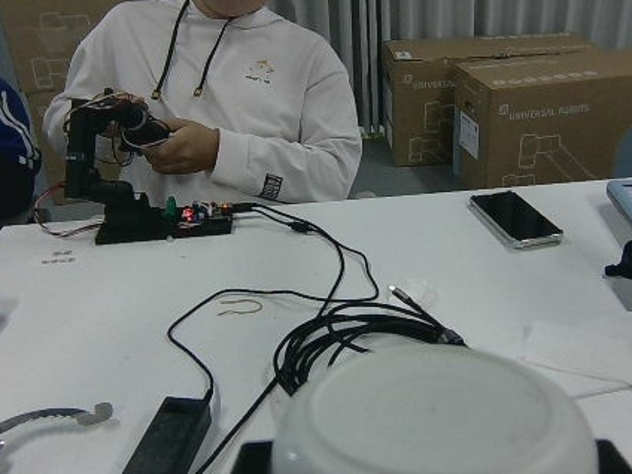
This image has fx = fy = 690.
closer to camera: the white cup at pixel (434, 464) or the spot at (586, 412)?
white cup at pixel (434, 464)
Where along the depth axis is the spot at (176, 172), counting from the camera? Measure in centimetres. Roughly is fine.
126
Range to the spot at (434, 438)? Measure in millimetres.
114
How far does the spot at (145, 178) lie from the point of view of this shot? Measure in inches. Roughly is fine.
50
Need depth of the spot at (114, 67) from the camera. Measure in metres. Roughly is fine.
1.36
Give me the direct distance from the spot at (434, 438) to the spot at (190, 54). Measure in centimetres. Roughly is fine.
129
